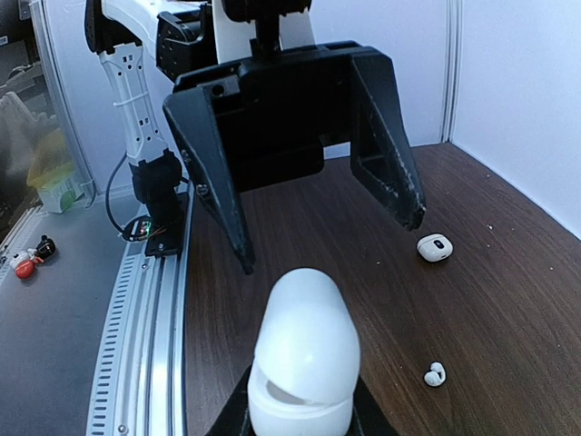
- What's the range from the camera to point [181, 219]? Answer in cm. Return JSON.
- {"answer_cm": 56.5}
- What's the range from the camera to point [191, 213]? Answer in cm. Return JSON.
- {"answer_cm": 59.8}
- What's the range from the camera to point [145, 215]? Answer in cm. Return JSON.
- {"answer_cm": 60.1}
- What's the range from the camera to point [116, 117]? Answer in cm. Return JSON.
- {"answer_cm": 62.1}
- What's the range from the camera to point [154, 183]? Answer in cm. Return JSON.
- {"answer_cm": 47.7}
